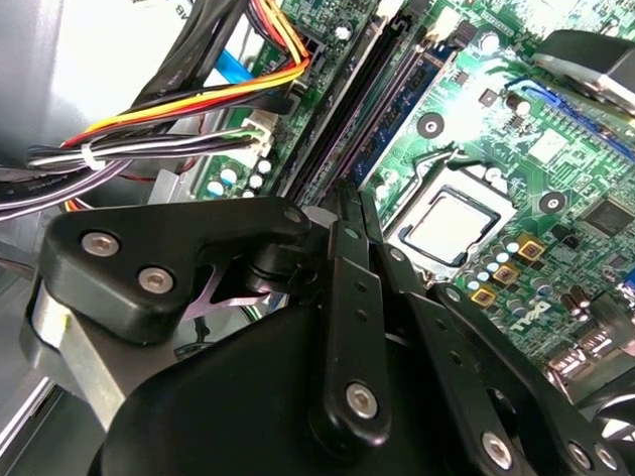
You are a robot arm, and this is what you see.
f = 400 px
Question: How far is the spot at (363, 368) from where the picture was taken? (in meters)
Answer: It's 0.072 meters away.

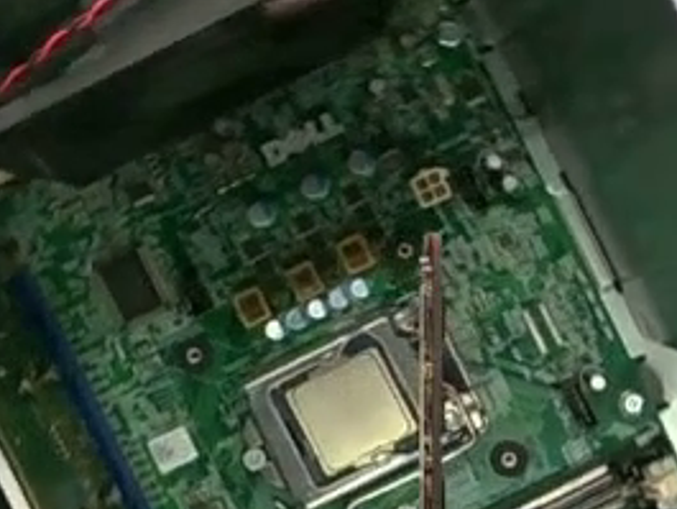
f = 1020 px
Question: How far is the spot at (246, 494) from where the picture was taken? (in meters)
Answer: It's 0.327 meters away.

